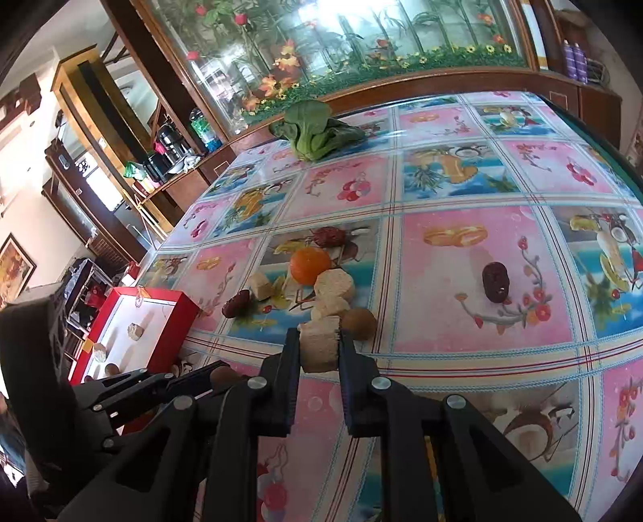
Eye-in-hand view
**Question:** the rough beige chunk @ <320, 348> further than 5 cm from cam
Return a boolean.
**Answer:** True

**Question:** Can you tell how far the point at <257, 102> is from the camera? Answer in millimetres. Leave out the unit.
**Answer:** 1100

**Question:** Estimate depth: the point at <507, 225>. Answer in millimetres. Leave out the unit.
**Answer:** 154

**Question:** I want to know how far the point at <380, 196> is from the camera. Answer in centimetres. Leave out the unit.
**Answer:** 24.1

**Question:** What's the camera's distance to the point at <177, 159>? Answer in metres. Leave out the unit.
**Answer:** 1.455

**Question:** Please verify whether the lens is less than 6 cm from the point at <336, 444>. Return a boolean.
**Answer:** False

